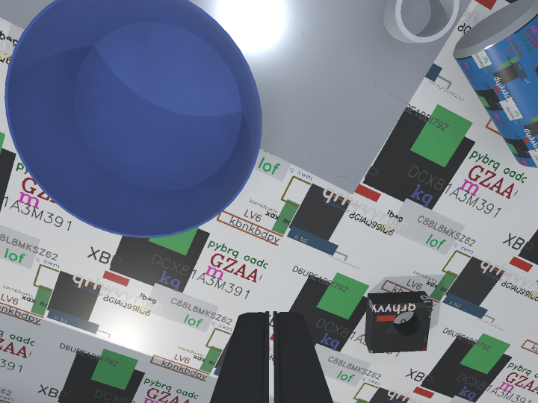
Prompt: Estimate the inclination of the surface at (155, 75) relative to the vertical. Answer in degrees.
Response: 90°

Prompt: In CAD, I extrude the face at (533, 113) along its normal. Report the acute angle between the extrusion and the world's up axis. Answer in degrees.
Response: 36°

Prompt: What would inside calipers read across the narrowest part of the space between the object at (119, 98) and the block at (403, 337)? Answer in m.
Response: 0.19m

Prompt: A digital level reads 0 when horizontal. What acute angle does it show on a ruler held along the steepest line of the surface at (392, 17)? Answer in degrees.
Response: 90°

